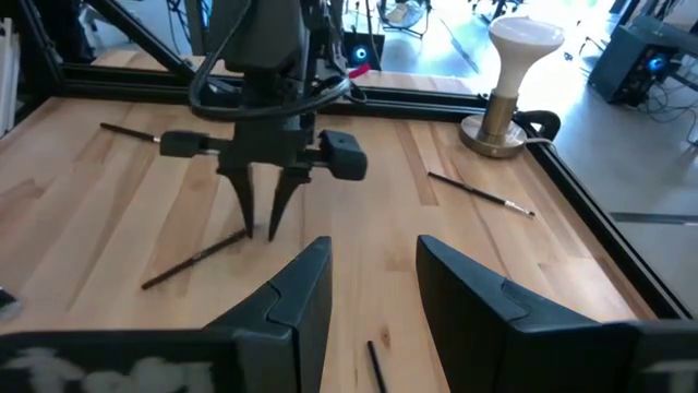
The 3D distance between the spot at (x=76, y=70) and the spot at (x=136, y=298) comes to 43.1 cm.
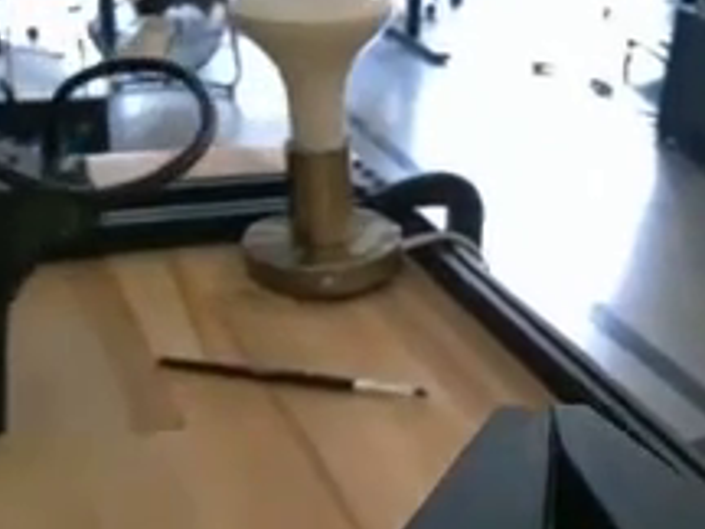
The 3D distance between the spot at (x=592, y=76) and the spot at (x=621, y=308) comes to 212.0 cm.
